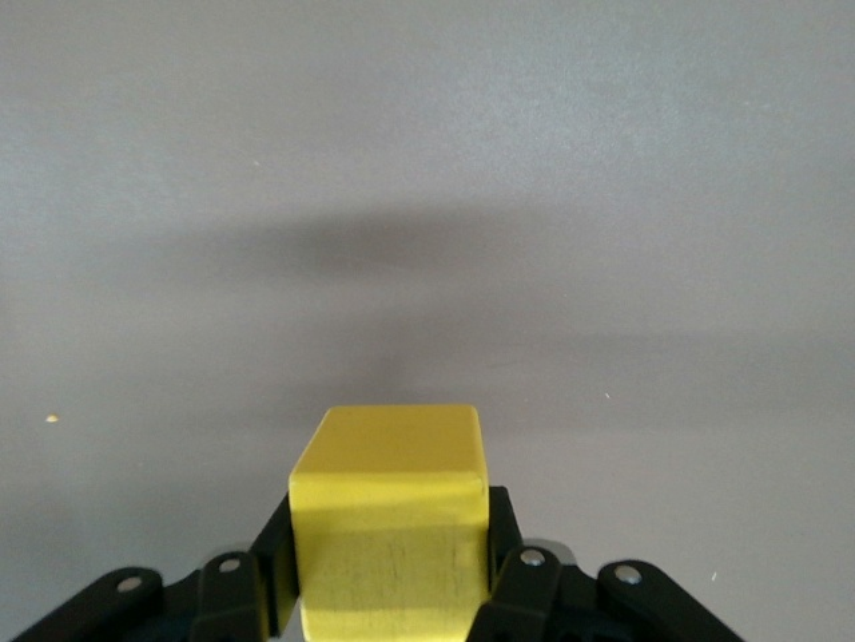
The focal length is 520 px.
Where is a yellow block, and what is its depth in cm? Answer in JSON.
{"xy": [390, 487], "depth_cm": 12.4}
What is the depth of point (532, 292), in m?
0.26
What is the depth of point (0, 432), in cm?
30.6
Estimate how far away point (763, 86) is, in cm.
22.6
